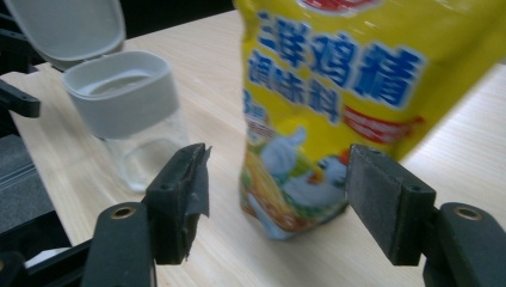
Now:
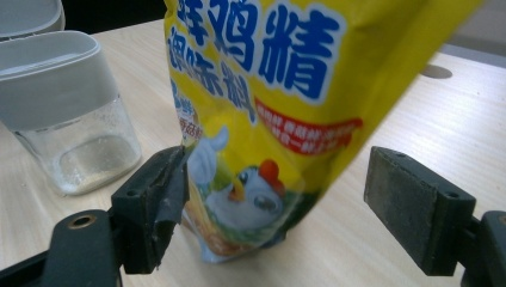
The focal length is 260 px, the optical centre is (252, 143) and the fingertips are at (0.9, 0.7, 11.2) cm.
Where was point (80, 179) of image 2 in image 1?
[146, 179]
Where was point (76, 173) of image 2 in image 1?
[141, 174]
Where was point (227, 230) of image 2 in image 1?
[301, 208]
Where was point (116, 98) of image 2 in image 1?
[179, 107]
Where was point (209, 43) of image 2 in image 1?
[303, 66]
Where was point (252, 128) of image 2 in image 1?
[332, 127]
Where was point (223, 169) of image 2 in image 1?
[302, 159]
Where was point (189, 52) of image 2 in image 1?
[277, 71]
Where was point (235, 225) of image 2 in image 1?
[310, 203]
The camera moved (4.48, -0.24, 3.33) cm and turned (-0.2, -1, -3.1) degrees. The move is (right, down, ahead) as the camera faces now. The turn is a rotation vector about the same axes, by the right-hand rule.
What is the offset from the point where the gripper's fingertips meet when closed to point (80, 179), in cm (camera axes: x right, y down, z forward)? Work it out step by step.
Match in image 1: (146, 179)
Lens distortion: small
Without the rotation = (146, 179) rotated by (0.2, 1, 3.1) degrees = (150, 172)
Shift in x = 150 - 80 = 70 px
Pixels from centre = 150 - 252 = -102 px
Depth = (focal length * move right - pixels from centre * move ahead) / shift = (260 * 4.48 - (-102) * 3.33) / 70 = (1164.8 - (-339.66)) / 70 = 1504.46 / 70 = 21.5 cm
Right of the camera = (x - centre x) * depth / focal length = (80 - 252) * 21.5 / 260 = -14.2 cm
Down from the camera = (y - centre y) * depth / focal length = (179 - 143) * 21.5 / 260 = 3.0 cm
Offset = (right, down, depth) - fingertips = (-14.2, 3.0, 21.5) - (0.9, 0.7, 11.2) = (-15.1, 2.3, 10.3) cm
If I closed now, would that point be between the fingertips? no
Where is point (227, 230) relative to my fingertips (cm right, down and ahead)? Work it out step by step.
Match in image 1: (301, 208)
Lens distortion: small
Without the rotation = (301, 208) rotated by (0.2, 1, 3.1) degrees = (302, 210)
Shift in x = 302 - 227 = 75 px
Pixels from centre = 302 - 252 = 50 px
Depth = (focal length * move right - pixels from centre * move ahead) / shift = (260 * 4.48 - 50 * 3.33) / 75 = (1164.8 - 166.5) / 75 = 998.3 / 75 = 13.3 cm
Right of the camera = (x - centre x) * depth / focal length = (227 - 252) * 13.3 / 260 = -1.3 cm
Down from the camera = (y - centre y) * depth / focal length = (230 - 143) * 13.3 / 260 = 4.5 cm
Offset = (right, down, depth) - fingertips = (-1.3, 4.5, 13.3) - (0.9, 0.7, 11.2) = (-2.2, 3.8, 2.1) cm
If I closed now, would that point be between the fingertips? no
